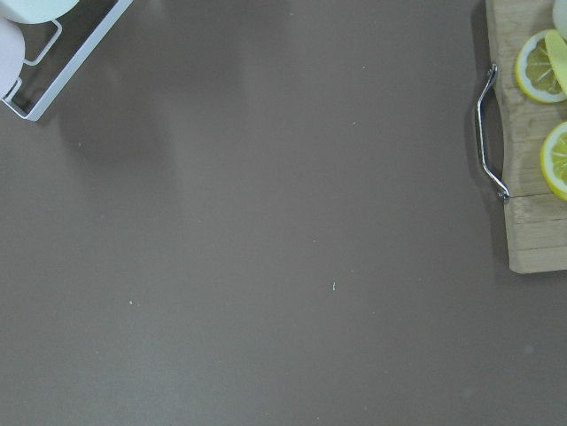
depth of pixel (464, 331) - 36 centimeters
pixel (404, 212) distance from viewpoint - 36 centimeters
sensor-to-pixel (487, 43) distance - 35 centimeters
pixel (6, 404) distance from viewpoint - 39 centimeters
